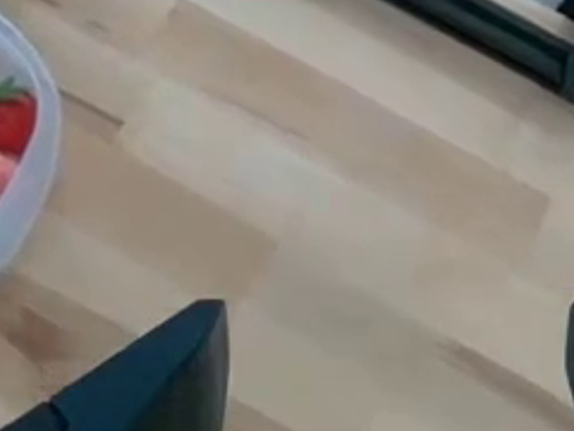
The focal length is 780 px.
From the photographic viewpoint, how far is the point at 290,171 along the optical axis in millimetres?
391

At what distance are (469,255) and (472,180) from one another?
38 mm

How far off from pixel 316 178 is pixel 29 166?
13.4 centimetres

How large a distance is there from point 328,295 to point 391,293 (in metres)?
0.030

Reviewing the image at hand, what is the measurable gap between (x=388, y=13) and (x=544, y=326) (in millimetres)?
180

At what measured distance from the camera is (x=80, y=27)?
1.349 ft

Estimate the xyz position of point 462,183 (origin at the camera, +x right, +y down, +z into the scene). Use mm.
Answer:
(90, -16, 388)

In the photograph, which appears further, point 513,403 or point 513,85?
point 513,85

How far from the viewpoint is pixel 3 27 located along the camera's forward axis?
371 millimetres

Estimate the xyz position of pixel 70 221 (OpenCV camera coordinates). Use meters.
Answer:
(-0.104, 0.003, 0.388)

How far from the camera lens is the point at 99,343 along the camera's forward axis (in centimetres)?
37.5

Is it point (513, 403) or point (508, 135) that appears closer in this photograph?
point (513, 403)

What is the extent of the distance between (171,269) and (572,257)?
0.198 meters

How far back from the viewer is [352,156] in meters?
0.393

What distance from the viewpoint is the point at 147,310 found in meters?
0.378

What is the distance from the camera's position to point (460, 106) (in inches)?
15.61

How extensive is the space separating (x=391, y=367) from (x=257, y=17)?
192 mm

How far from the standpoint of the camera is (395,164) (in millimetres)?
391

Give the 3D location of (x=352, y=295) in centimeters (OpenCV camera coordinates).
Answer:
(3.3, 3.9, 37.7)

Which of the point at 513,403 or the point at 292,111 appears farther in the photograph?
the point at 292,111

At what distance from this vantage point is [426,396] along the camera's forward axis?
1.199ft
